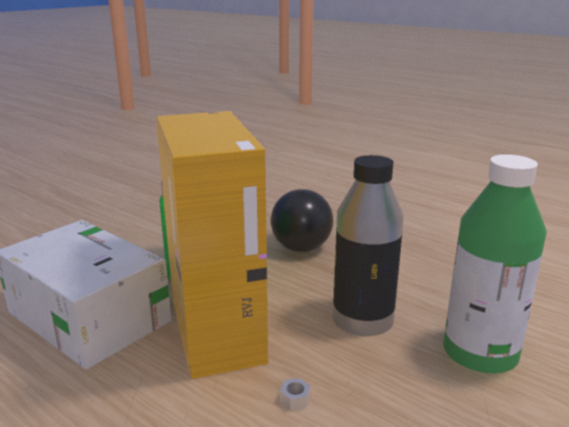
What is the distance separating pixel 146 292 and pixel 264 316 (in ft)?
0.344

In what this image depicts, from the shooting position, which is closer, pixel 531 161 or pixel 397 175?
pixel 531 161

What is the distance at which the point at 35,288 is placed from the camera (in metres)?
0.438

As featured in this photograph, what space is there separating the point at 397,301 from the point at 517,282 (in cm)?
13.9

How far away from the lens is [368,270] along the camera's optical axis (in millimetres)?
438

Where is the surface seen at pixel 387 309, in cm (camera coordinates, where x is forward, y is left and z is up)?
(45.9, -8.4, -7.8)

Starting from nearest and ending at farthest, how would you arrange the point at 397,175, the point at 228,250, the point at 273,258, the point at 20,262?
the point at 228,250
the point at 20,262
the point at 273,258
the point at 397,175

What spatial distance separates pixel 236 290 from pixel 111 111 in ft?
2.868

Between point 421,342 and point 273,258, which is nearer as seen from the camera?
point 421,342

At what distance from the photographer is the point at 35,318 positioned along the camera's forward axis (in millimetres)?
458

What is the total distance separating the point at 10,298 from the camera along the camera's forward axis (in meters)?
0.481

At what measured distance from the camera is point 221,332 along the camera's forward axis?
40.6cm

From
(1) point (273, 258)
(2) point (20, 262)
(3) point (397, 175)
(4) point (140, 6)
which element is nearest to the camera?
(2) point (20, 262)

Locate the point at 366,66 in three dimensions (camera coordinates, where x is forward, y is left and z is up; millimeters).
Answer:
(1675, -246, 439)

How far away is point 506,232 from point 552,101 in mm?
1011

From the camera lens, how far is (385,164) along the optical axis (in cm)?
42.3

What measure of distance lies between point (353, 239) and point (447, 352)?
0.117 metres

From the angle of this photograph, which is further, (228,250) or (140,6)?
(140,6)

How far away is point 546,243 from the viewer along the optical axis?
2.026 feet

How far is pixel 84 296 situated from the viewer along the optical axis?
40.6 centimetres

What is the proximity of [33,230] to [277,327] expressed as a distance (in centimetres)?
34.0

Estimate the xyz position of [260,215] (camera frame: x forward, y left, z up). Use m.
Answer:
(0.378, 0.016, -0.002)

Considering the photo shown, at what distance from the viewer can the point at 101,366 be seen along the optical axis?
42.9cm
